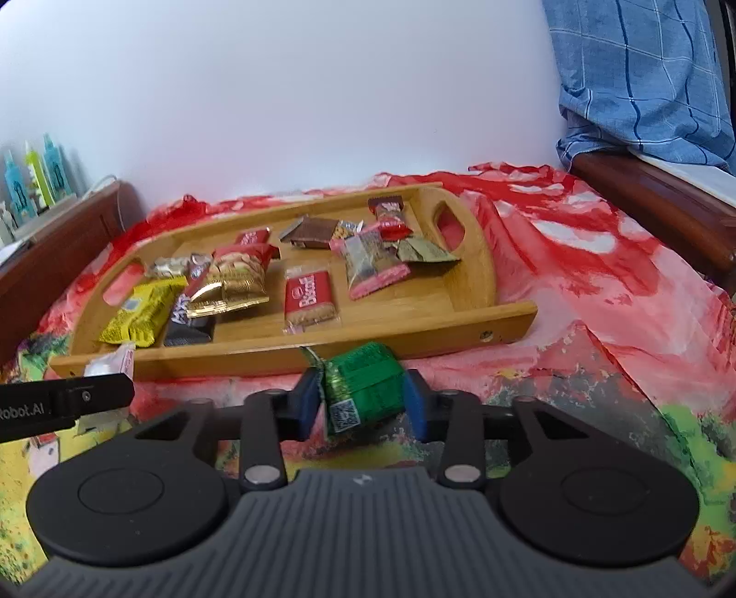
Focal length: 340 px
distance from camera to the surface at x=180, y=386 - 0.198 metres
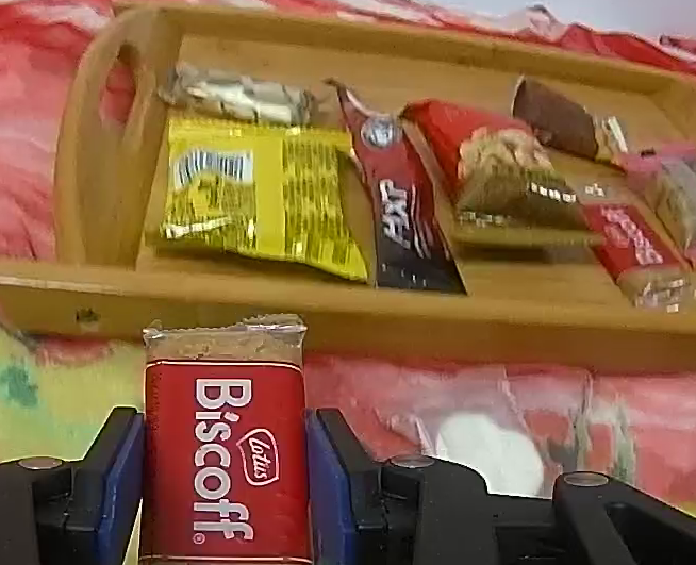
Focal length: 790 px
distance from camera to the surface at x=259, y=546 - 0.125 metres
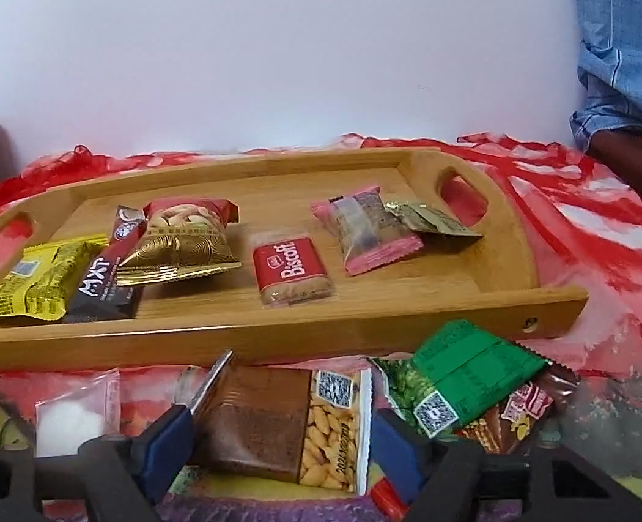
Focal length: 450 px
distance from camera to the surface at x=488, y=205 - 0.266 metres
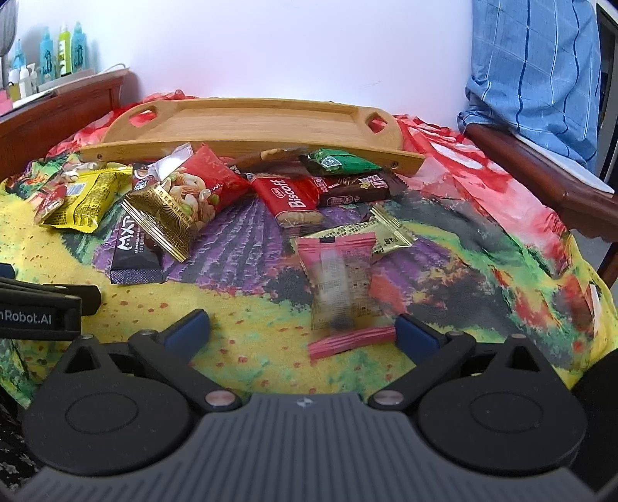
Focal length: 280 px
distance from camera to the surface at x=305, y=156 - 0.233 metres
